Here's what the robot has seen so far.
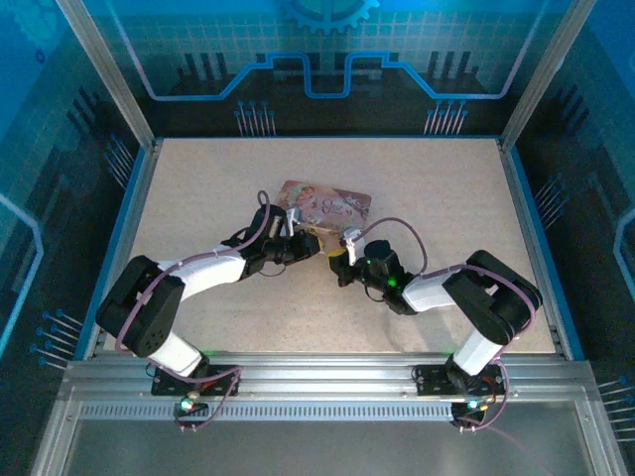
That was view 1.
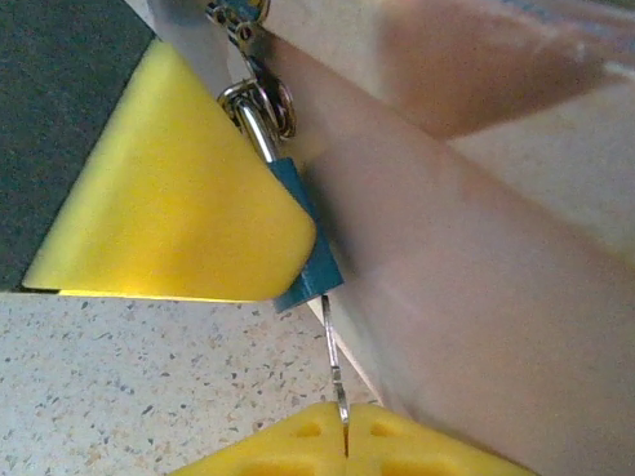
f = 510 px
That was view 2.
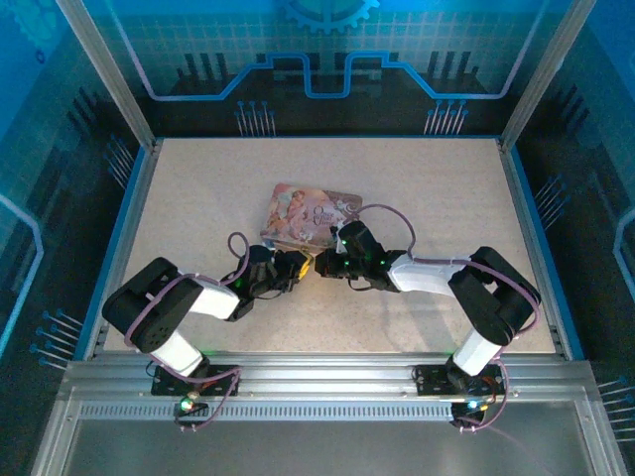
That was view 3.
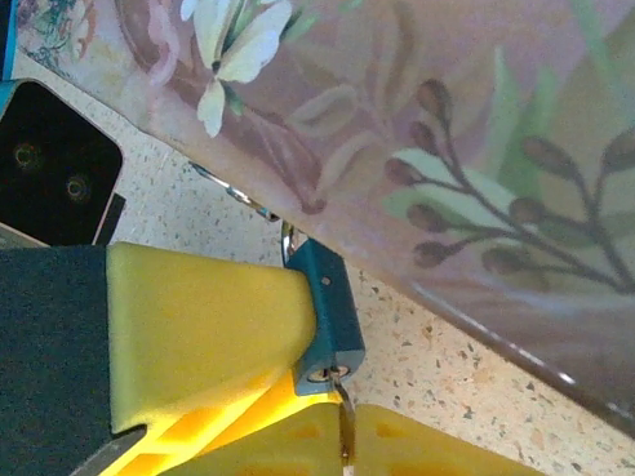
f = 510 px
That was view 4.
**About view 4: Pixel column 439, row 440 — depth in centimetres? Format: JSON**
{"result_cm": 7.5}

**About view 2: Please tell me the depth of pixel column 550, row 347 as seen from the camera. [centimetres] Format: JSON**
{"result_cm": 5.9}

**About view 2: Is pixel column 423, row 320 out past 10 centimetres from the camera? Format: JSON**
{"result": false}

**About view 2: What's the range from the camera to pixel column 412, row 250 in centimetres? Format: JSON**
{"result_cm": 7.8}

